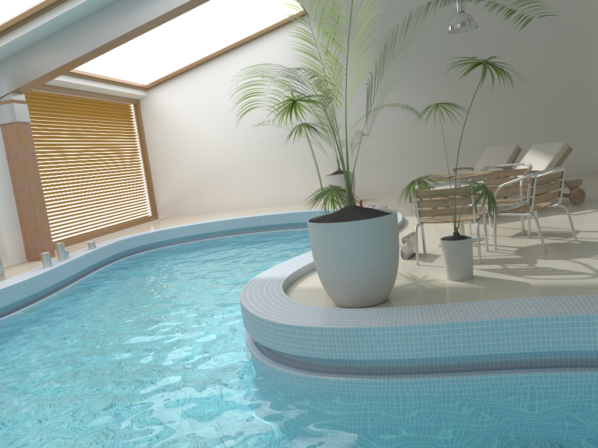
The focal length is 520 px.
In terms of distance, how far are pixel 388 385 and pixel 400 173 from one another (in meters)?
9.20

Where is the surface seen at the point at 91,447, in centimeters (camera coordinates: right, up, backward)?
(-110, -118, -274)

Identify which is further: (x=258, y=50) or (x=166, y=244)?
(x=258, y=50)

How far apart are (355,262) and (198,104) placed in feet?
32.6

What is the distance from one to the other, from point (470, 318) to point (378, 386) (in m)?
0.67

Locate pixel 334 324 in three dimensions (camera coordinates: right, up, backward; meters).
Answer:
(0.22, -0.62, -3.16)

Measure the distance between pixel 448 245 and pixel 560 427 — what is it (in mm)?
1835

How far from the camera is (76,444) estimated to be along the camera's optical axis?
2791 millimetres

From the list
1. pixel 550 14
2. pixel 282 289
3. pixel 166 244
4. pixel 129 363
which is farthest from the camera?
pixel 550 14

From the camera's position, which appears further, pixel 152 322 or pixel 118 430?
pixel 152 322

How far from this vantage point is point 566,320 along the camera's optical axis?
284cm

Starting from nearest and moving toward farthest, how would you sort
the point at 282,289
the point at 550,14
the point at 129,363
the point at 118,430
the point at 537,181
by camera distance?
the point at 118,430
the point at 129,363
the point at 282,289
the point at 537,181
the point at 550,14

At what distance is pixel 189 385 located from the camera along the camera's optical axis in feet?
11.1

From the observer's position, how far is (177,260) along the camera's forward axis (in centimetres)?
819

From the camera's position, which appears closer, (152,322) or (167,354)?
(167,354)

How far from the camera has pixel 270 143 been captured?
40.3ft

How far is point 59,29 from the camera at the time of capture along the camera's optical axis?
7582 millimetres

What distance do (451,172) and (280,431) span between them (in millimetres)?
9821

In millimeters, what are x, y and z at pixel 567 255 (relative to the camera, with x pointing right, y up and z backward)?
(2297, -267, -4424)

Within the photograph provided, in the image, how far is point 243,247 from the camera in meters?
8.61

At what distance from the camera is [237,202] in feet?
41.6

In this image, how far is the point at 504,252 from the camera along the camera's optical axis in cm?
480

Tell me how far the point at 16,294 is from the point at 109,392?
334cm
